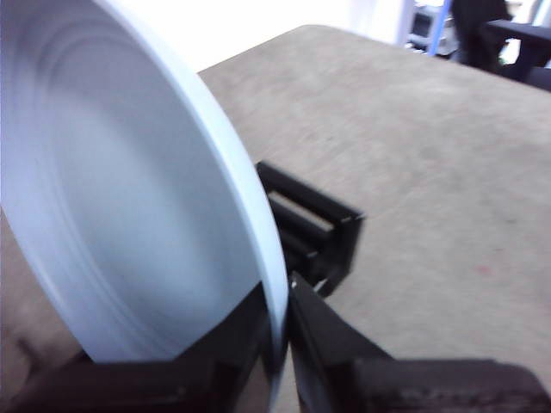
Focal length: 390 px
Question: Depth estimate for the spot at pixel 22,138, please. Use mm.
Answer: 179 mm

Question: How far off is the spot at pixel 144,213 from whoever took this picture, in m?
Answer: 0.163 m

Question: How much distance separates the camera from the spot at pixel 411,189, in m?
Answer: 0.478 m

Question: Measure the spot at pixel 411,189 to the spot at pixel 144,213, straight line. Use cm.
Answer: 38.2 cm

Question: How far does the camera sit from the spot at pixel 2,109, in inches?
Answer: 6.8 in

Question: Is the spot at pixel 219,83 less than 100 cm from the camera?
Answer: Yep

